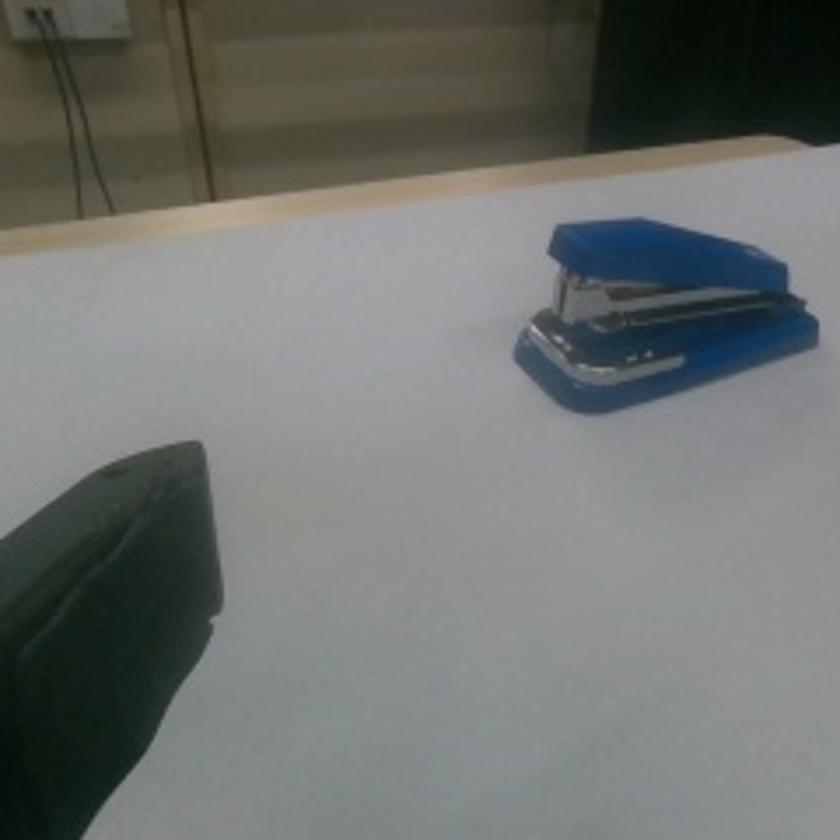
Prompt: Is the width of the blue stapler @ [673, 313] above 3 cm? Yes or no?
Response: yes

